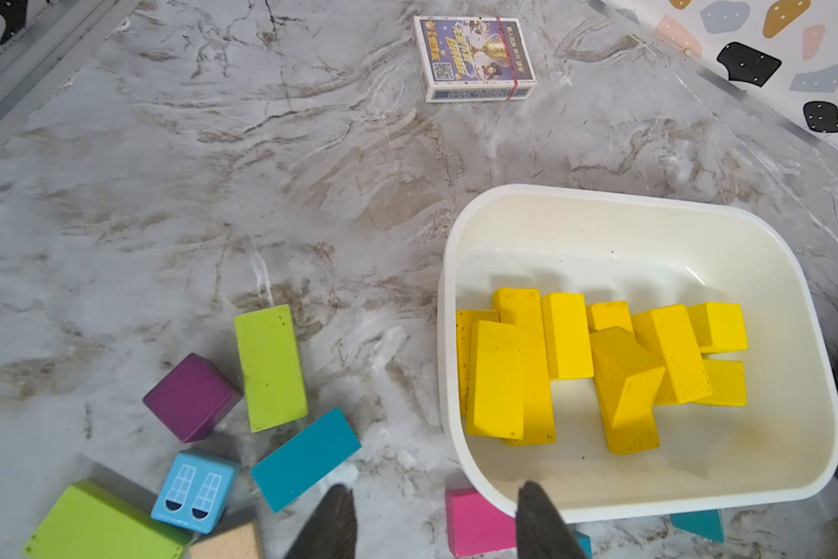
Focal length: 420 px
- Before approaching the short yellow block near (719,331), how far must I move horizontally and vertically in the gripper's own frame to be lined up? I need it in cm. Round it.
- Right by 19 cm; down by 8 cm.
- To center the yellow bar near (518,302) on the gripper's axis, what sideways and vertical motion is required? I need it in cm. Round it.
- Right by 5 cm; down by 5 cm.
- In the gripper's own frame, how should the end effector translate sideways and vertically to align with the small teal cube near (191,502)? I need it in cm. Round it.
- Left by 12 cm; down by 10 cm.
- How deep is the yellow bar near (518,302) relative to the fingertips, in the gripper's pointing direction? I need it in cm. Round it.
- 17 cm.
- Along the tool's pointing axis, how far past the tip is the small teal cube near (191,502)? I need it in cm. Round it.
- 7 cm.
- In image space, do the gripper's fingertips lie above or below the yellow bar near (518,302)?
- Below.
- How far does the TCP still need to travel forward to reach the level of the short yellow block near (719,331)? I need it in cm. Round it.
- 17 cm.
